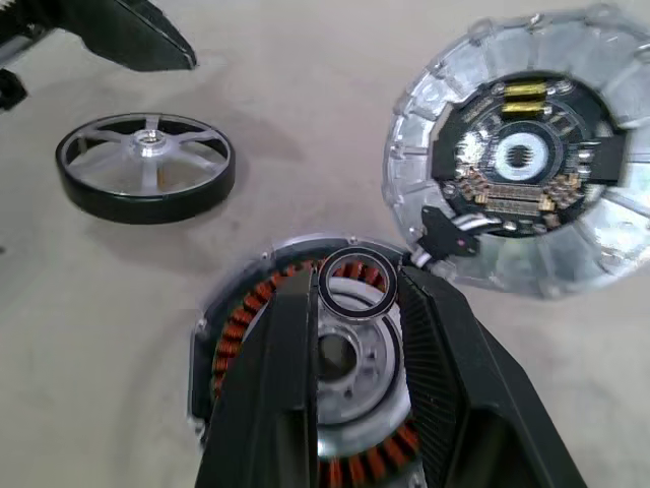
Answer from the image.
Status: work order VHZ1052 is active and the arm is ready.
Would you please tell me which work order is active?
The active work order is VHZ1052.
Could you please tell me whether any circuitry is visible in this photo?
Yes, there is a circuit board with electronic components in view.
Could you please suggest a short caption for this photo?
Gripper working on disassembled motor parts
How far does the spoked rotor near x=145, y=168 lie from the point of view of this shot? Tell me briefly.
Estimated at 188 mm.
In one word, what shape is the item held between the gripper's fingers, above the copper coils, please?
Ring
